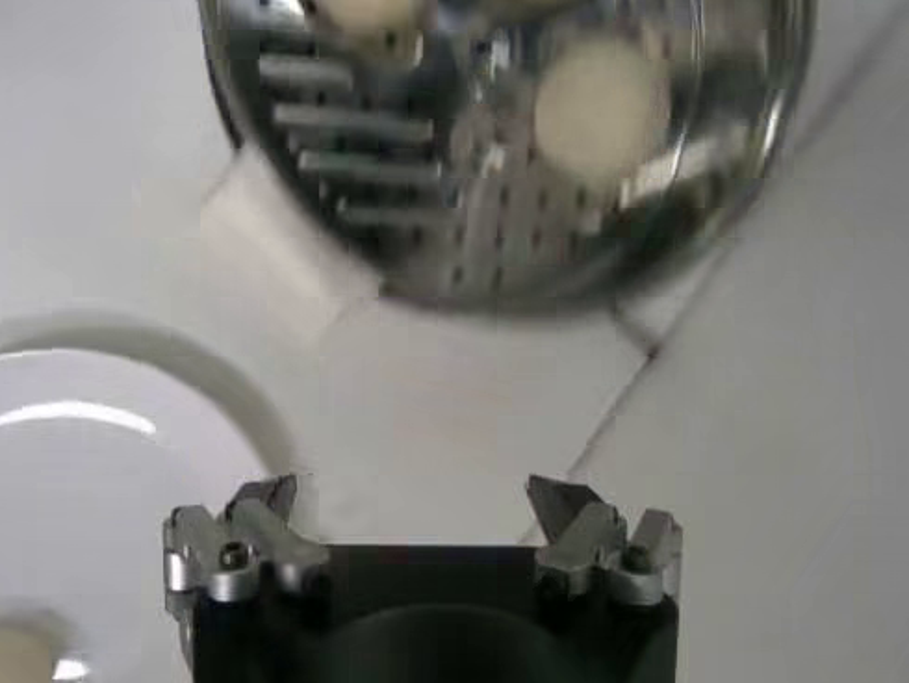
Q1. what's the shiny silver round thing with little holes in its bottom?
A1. it looks like a metal steamer pan.

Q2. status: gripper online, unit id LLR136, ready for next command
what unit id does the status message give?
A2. the unit id is LLR136.

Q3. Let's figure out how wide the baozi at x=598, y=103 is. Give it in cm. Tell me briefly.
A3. Looks like 7.2 cm.

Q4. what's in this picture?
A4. a robot gripper over a white surface, with a shiny metal pan with holes in it holding pale round items, and a white plate off to the left.

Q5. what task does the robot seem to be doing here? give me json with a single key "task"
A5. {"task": "moving pale round bun-like items between a metal steamer and a white plate"}

